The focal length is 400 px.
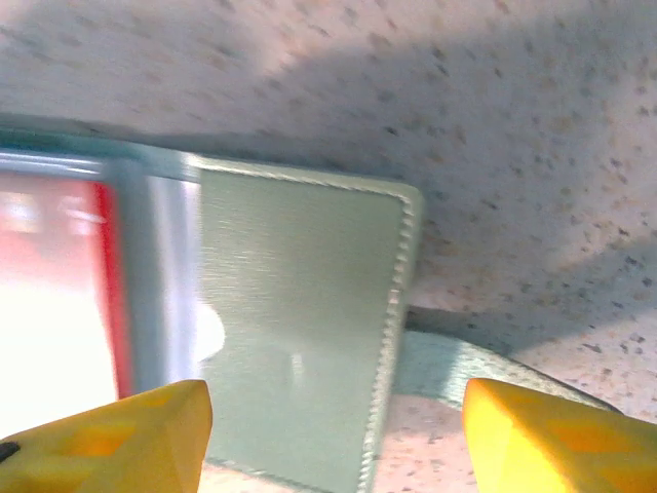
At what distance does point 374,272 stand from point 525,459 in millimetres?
57

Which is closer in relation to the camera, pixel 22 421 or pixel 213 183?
pixel 213 183

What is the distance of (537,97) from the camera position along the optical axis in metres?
0.095

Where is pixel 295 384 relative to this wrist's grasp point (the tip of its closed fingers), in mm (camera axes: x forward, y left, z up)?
(33, 12, -8)

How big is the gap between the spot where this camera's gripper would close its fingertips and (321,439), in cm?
5.0

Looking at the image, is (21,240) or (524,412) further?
(21,240)

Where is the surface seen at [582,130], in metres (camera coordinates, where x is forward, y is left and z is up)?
(0.095, -0.061, 0.029)

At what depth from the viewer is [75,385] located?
4.98 inches

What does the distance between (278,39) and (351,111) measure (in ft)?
0.082

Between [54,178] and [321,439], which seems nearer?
[54,178]

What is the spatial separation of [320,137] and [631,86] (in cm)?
7.3

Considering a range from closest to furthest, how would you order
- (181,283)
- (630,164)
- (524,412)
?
(524,412)
(630,164)
(181,283)

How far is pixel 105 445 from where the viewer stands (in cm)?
7.2

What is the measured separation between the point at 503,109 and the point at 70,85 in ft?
0.375

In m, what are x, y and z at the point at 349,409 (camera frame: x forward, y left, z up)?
(0.128, -0.006, -0.051)

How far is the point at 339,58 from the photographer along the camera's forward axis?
0.321ft

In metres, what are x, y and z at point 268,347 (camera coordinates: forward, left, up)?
(0.122, 0.019, -0.029)

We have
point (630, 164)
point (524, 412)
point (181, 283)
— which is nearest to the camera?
point (524, 412)

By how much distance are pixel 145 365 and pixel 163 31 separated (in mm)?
96

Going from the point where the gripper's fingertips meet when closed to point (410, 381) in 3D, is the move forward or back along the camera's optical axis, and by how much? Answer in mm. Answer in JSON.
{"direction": "forward", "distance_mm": 31}

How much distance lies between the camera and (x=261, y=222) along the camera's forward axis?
0.110 m

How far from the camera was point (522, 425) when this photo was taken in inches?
2.64

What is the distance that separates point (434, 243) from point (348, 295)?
0.028 meters

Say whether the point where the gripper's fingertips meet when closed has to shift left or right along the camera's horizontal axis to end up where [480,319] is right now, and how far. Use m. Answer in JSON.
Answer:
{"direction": "right", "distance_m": 0.042}

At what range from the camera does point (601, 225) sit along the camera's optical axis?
0.334ft

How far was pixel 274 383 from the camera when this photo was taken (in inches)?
5.00

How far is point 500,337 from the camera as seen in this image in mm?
115
